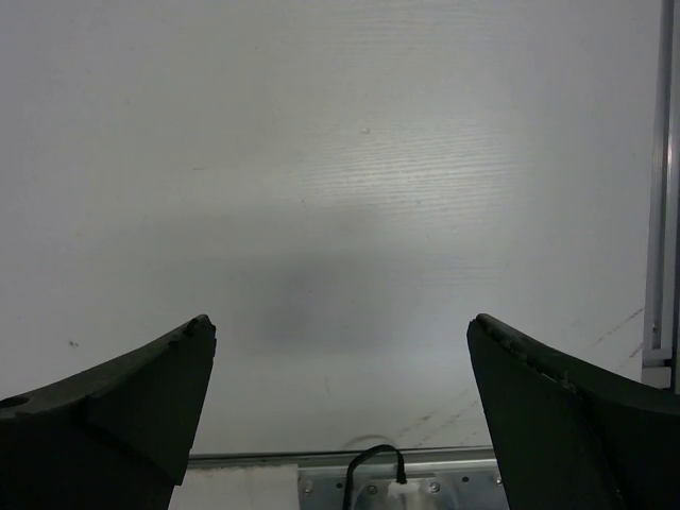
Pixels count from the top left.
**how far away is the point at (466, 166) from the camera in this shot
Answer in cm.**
The camera sees the point at (466, 166) at a depth of 35.7 centimetres.

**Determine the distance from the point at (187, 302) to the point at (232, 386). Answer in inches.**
Measured point to point, the point at (187, 302) and the point at (232, 386) are 3.5 inches apart.

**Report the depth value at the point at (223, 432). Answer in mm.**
Relative to the camera, the point at (223, 432) sits at a depth of 396 millimetres.

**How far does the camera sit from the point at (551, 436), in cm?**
Along the camera's viewing axis, the point at (551, 436) is 8.9 centimetres out.

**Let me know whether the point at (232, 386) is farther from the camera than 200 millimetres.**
Yes.

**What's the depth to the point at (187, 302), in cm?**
The point at (187, 302) appears at a camera distance of 37.9 centimetres.

